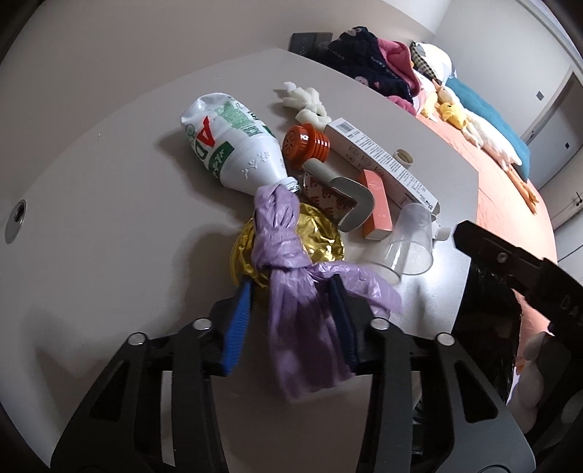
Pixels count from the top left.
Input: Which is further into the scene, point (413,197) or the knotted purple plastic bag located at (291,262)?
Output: point (413,197)
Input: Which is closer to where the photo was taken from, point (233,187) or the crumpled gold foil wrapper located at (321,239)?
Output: the crumpled gold foil wrapper located at (321,239)
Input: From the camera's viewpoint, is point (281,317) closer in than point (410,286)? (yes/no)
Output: yes
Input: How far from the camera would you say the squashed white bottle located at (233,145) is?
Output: about 0.161 m
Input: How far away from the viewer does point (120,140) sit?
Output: about 0.193 m
